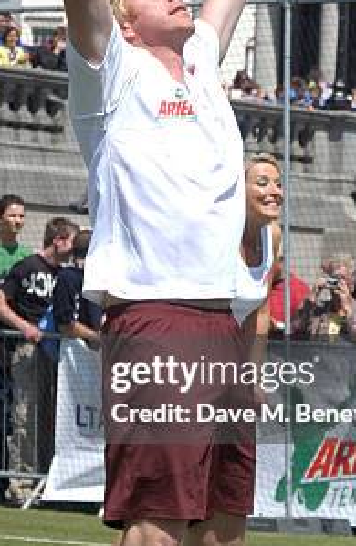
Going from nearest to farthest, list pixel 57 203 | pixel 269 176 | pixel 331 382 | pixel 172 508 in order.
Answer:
pixel 172 508 → pixel 269 176 → pixel 331 382 → pixel 57 203

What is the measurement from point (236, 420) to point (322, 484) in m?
9.17

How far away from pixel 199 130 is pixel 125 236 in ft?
1.12

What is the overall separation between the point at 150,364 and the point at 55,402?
33.5ft

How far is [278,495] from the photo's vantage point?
15677 millimetres

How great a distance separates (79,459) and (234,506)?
9.70 meters

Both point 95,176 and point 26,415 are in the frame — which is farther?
point 26,415

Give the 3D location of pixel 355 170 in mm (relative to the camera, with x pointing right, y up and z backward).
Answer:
(2244, 1295, -31659)

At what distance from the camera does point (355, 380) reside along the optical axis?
1566 centimetres

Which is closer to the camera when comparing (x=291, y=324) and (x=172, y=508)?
(x=172, y=508)

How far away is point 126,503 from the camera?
20.8 ft

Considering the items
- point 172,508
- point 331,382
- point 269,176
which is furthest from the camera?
point 331,382

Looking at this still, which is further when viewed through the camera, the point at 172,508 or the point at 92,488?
the point at 92,488

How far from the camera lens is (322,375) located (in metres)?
15.7

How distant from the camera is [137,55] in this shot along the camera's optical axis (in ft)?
21.5

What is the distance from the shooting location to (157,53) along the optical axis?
6611mm

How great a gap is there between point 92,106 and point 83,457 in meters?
9.85

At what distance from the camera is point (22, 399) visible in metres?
16.7

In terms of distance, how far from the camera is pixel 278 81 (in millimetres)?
29695

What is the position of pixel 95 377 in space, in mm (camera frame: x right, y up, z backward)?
(-532, -673, -16214)

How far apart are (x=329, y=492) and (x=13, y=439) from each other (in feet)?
7.64

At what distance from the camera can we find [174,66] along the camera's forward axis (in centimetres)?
660

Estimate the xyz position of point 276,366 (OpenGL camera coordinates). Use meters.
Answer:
(0.61, -0.58, -15.57)
